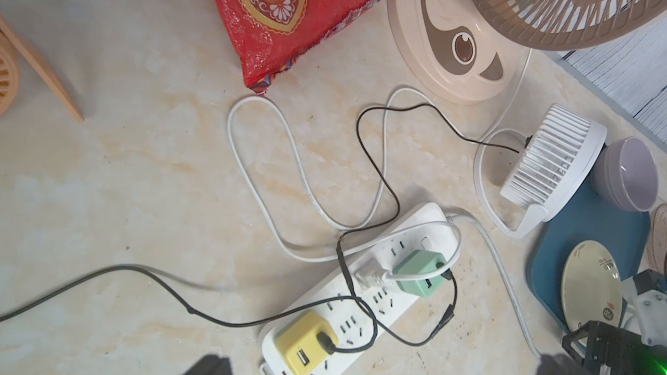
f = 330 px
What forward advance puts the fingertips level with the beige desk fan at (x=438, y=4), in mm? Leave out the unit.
411

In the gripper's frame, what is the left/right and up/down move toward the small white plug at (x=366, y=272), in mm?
left by 1, down by 156

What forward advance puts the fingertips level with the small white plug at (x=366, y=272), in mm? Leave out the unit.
192

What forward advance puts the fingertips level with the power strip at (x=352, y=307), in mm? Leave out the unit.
169

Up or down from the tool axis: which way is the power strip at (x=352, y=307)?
down

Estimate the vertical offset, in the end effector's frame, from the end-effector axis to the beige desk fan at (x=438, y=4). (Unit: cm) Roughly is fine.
up by 7

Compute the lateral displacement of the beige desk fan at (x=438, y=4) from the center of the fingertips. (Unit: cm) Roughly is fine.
right by 9

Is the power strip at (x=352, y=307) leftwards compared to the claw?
Yep

